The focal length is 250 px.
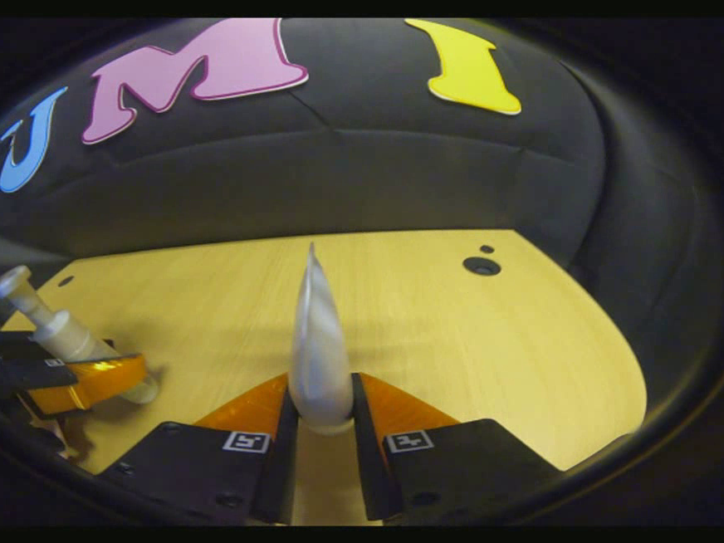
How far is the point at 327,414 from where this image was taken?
96 millimetres

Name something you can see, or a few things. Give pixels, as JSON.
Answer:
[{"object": "table", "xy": [455, 330]}, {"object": "white tube", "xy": [317, 356]}]

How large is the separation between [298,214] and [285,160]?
0.111 meters

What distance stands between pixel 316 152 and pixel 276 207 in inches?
4.96

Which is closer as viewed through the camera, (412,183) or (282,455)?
(282,455)

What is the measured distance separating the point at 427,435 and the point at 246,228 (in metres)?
0.430

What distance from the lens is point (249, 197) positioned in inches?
13.89

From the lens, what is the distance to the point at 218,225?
1.255ft

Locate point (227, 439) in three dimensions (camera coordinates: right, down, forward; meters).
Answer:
(-0.043, 0.064, 0.056)

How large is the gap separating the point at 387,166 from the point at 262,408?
1.217 ft

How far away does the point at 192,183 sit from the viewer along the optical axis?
30.3 cm

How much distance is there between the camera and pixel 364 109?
0.870 feet

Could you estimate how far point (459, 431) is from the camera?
69mm

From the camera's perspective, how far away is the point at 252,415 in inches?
3.22

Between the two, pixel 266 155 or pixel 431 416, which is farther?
pixel 266 155

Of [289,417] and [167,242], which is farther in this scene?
[167,242]

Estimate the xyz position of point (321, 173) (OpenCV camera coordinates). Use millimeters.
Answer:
(-54, -167, 344)

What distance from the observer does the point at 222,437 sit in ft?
0.186
